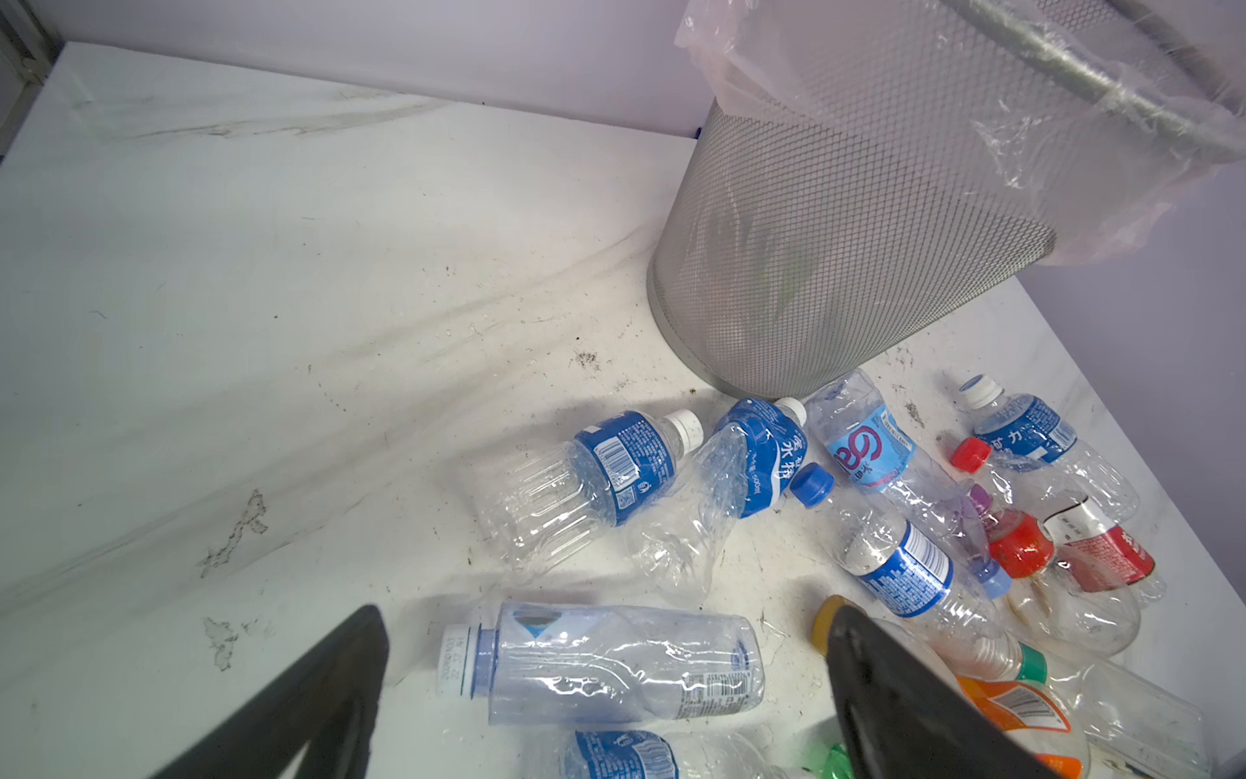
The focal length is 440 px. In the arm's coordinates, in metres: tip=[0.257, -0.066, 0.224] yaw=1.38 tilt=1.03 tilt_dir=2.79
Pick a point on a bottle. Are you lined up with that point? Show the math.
Bottle: pixel (564, 663)
Going straight down, the gripper lands at: (523, 656)
Offset right in the picture ≈ 0.023 m
Offset up in the picture ≈ -0.003 m
Picture right, in the arm's axes = (cos(yaw), sin(yaw)) = (cos(1.38), sin(1.38)) = (0.190, 0.982)
Picture up, in the arm's axes = (-sin(yaw), cos(yaw)) = (-0.982, 0.190)
Move = offset right × picture right + offset up × picture up = 0.023 × (0.190, 0.982) + (-0.003) × (-0.982, 0.190) = (0.007, 0.022) m
Target = tip + move = (0.257, -0.066) + (0.007, 0.022) = (0.264, -0.044) m
Length of the move = √(0.007² + 0.022²) = 0.023 m
Lined up (within 0.02 m)? 0.023 ≥ 0.02, so no
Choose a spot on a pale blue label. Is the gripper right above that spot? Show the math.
Pale blue label: pixel (876, 450)
Going straight down, the gripper lands at: (523, 656)
Offset right in the picture ≈ 0.271 m
Offset up in the picture ≈ 0.136 m
Picture right, in the arm's axes = (cos(yaw), sin(yaw)) = (cos(1.38), sin(1.38)) = (0.190, 0.982)
Picture up, in the arm's axes = (-sin(yaw), cos(yaw)) = (-0.982, 0.190)
Move = offset right × picture right + offset up × picture up = 0.271 × (0.190, 0.982) + 0.136 × (-0.982, 0.190) = (-0.082, 0.292) m
Target = tip + move = (0.257, -0.066) + (-0.082, 0.292) = (0.175, 0.226) m
Length of the move = √((-0.082)² + 0.292²) = 0.303 m
Lined up (within 0.02 m)? 0.303 ≥ 0.02, so no
